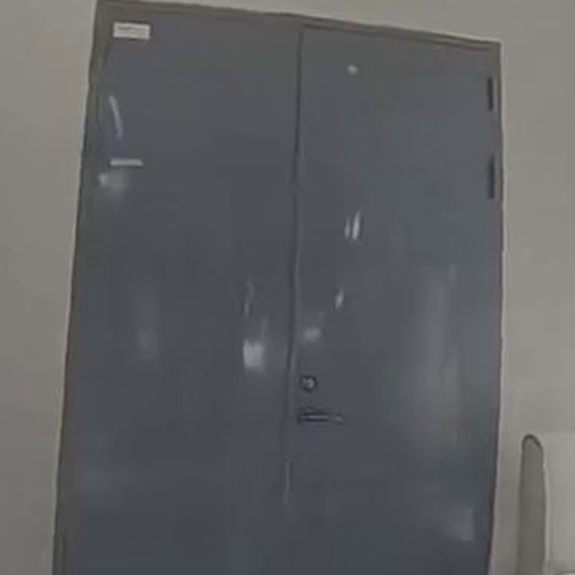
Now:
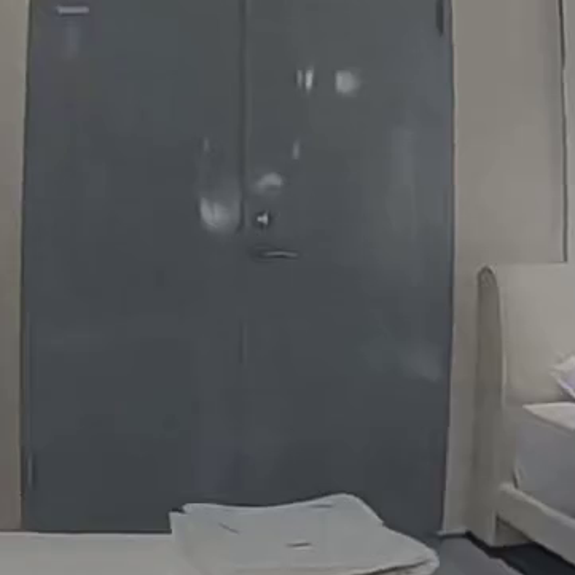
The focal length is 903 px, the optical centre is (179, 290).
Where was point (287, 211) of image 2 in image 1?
[332, 373]
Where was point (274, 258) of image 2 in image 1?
[318, 421]
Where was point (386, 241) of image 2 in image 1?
[431, 406]
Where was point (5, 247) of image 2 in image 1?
[47, 399]
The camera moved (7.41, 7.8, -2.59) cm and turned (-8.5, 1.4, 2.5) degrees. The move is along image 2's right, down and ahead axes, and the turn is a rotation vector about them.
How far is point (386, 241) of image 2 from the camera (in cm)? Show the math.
Match in image 1: (431, 406)
Lens distortion: too large to triangulate
Estimated depth: about 298.5 cm
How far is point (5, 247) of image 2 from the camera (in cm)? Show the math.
Match in image 1: (47, 399)
Lens distortion: small
Without the rotation = (47, 399) rotated by (8.5, -1.4, -2.5) degrees = (27, 271)
Parallax in y = 271 - 247 = 24 px
Pixels from centre = 271 - 290 = -19 px
Depth = (focal length * move down - pixels from centre * move ahead) / parallax = (903 * 7.8 - (-19) * (-2.59)) / 24 = (7043.4 - 49.21) / 24 = 6994.19 / 24 = 291.4 cm
